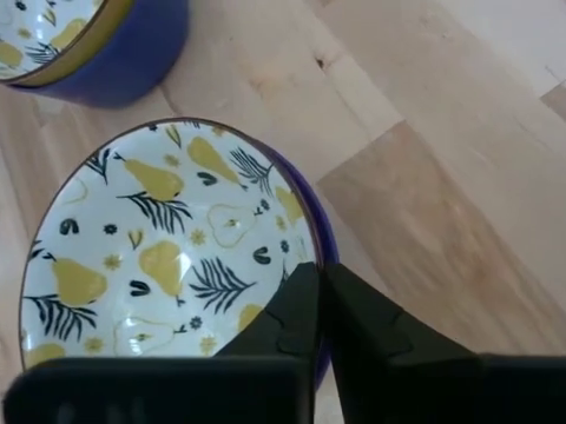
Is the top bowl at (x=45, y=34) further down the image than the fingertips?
No
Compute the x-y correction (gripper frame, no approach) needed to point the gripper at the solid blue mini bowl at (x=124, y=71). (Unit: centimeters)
Left: 9.3 cm, then up: 5.9 cm
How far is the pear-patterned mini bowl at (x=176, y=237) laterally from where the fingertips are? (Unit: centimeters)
Left: 5.5 cm
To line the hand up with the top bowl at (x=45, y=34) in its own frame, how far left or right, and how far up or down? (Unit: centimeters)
Left: 15.9 cm, then up: 8.1 cm
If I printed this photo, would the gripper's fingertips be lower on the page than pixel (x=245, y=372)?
No
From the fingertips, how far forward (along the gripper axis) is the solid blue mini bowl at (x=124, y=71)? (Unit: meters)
0.108 m
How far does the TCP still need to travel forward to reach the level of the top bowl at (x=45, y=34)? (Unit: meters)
0.157 m
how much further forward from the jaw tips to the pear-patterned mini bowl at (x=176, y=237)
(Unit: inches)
1.8 in
